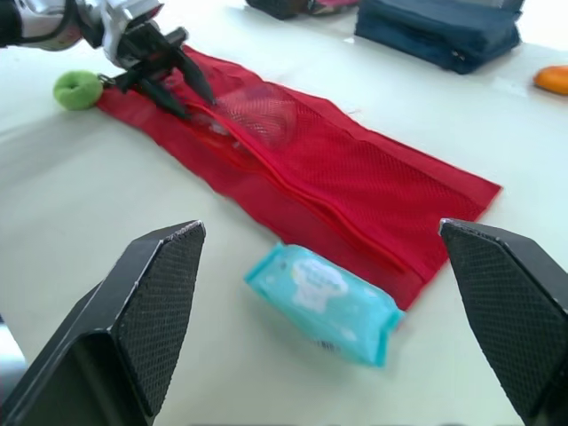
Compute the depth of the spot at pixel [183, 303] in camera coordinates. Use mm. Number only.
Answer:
85
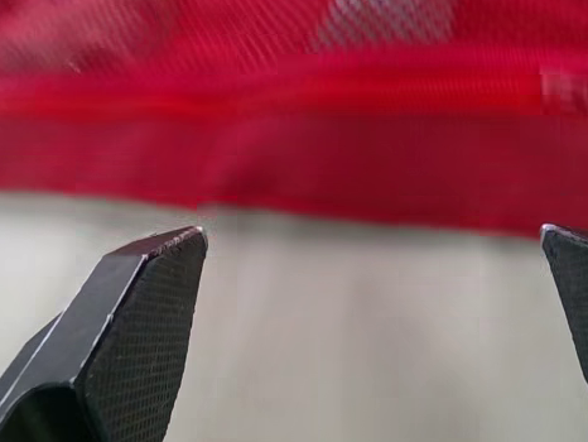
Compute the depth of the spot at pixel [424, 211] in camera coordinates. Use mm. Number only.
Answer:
128
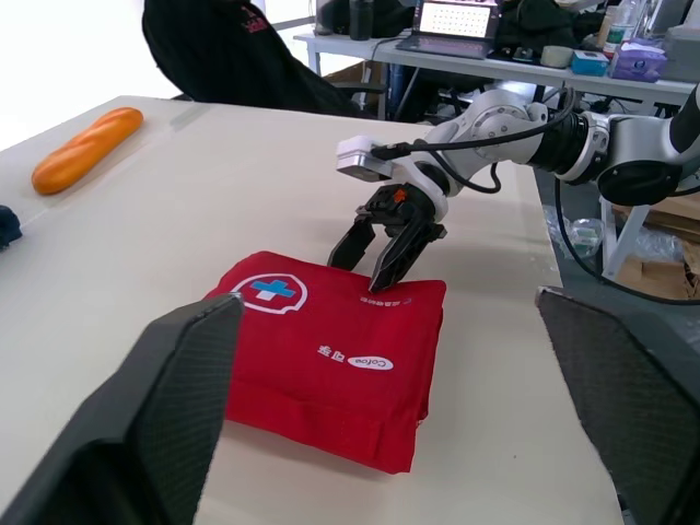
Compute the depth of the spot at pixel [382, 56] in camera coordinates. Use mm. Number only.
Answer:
1401
